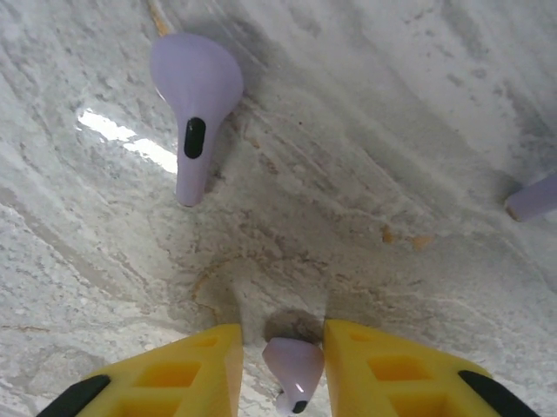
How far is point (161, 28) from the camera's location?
2.41 inches

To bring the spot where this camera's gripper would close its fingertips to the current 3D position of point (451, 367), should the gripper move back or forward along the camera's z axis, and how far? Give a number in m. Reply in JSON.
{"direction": "back", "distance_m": 0.029}

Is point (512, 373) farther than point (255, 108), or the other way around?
point (512, 373)

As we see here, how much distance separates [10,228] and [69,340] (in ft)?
0.13

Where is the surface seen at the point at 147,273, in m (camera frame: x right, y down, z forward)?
(-0.034, 0.017, 0.088)

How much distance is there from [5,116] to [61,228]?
2.7 centimetres

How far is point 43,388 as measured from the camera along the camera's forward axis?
0.11m

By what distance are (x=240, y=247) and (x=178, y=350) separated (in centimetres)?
2.7

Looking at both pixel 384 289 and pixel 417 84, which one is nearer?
pixel 417 84

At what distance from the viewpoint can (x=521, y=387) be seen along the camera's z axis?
0.318ft

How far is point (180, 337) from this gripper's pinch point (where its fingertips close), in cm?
3.0

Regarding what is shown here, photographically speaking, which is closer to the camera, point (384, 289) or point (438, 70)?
point (438, 70)

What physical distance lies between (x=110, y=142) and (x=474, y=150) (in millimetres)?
75

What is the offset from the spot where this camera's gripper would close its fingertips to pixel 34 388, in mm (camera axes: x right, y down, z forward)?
(-84, 26, 21)

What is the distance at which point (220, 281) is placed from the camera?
8.7cm

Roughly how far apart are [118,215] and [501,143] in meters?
0.08

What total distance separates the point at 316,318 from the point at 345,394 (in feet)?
0.08

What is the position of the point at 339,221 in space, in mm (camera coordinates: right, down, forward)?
(14, 3, 77)

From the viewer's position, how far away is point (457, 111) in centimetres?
6.4

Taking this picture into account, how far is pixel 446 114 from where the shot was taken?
2.54 inches

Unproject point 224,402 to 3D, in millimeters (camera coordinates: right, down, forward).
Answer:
(-11, 39, 68)

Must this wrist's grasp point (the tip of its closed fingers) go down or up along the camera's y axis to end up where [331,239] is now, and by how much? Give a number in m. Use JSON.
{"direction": "up", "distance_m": 0.028}

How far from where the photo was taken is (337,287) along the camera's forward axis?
0.09 meters

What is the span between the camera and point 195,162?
0.198ft

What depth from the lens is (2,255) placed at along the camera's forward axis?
89 millimetres
